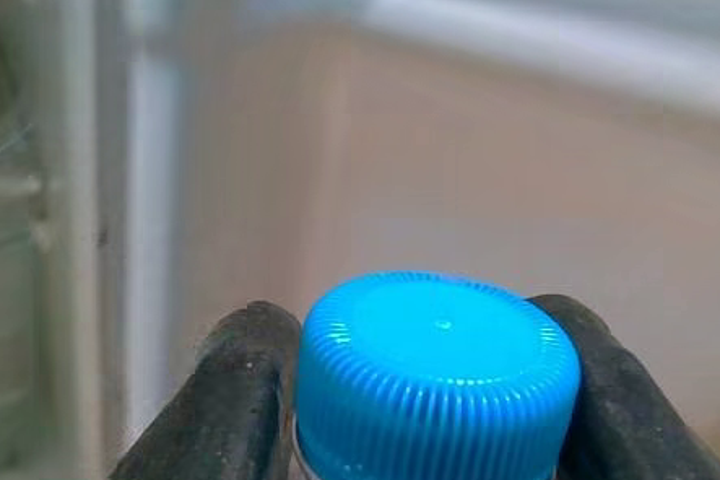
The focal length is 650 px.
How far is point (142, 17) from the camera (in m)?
0.202
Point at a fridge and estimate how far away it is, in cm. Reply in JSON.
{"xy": [111, 150], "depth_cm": 24.4}
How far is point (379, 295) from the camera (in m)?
0.078
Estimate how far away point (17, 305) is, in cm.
37.4
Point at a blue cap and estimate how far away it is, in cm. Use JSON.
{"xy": [439, 381], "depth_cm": 6.3}
